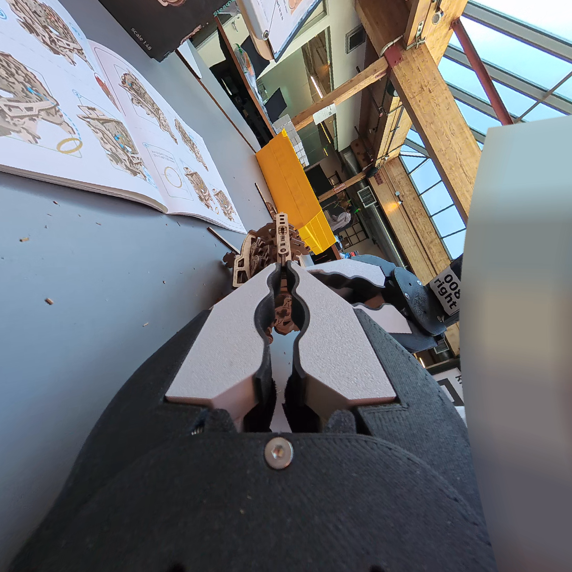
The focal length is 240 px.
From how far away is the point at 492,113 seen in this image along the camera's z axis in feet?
15.48

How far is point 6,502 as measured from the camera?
62mm

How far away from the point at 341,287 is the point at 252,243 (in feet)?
0.27

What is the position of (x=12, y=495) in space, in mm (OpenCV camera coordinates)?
(-72, 55, 63)

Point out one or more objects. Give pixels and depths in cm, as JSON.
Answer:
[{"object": "table", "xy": [93, 278], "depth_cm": 10.7}, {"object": "model", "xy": [253, 256], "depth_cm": 18.4}]

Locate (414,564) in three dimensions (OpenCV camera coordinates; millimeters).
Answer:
(20, 43, 37)

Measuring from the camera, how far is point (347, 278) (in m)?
0.19

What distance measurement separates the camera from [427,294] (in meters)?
0.24

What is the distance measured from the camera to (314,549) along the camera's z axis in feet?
0.13

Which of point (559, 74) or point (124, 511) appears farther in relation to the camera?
point (559, 74)

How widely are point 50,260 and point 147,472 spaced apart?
0.305ft

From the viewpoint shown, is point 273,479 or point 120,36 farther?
point 120,36

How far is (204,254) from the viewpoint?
0.665ft

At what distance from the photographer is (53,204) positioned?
10.5 centimetres

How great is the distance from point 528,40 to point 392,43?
1.94 meters

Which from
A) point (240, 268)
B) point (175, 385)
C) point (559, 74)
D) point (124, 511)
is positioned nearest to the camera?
point (124, 511)

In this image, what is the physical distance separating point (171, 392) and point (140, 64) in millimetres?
333

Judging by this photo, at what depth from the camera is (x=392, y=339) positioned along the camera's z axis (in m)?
0.08
